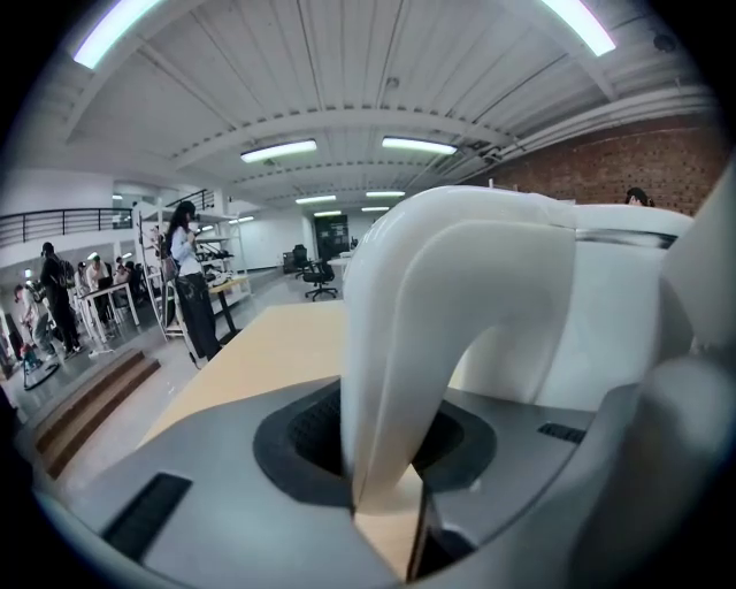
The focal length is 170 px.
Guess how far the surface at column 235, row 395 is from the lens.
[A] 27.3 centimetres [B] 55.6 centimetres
A
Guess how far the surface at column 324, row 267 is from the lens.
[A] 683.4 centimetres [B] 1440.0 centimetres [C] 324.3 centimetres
C
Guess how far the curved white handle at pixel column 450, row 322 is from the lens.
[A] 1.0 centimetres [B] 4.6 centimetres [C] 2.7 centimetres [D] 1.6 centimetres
B
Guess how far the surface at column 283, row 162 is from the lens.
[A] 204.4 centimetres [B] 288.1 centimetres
B
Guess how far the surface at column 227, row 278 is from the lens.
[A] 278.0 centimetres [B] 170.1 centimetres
B
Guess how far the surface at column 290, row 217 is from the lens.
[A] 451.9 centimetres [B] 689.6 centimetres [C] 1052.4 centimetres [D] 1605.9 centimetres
A
